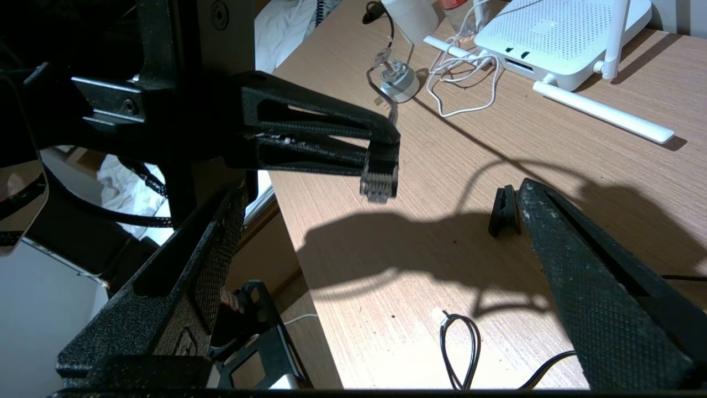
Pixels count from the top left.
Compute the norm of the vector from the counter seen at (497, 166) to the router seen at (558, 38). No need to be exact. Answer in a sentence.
The Euclidean distance from the counter seen at (497, 166) to the router seen at (558, 38) measures 7 inches.
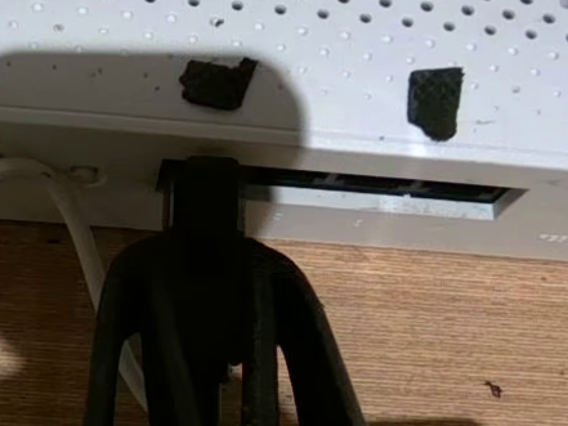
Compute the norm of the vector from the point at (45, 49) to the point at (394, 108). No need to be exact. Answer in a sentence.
The Euclidean distance from the point at (45, 49) to the point at (394, 108) measures 2 inches.
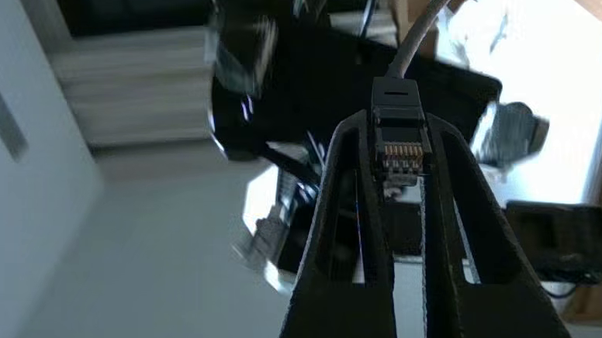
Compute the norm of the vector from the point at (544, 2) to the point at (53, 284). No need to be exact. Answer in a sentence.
The Euclidean distance from the point at (544, 2) to the point at (53, 284) measures 102 inches.
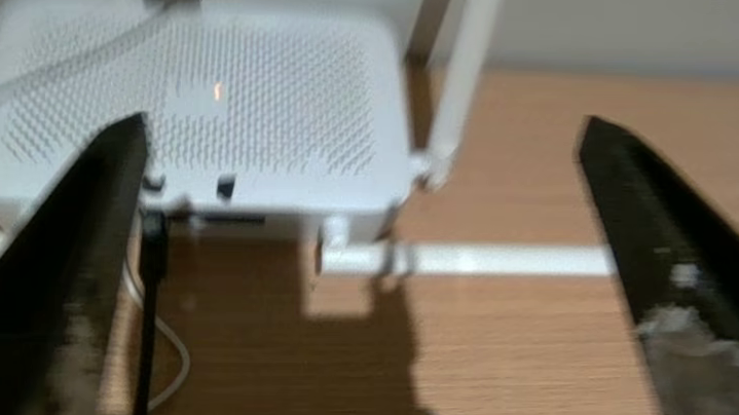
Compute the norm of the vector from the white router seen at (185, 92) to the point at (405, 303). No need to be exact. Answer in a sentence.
The Euclidean distance from the white router seen at (185, 92) to the point at (405, 303) measures 7 inches.
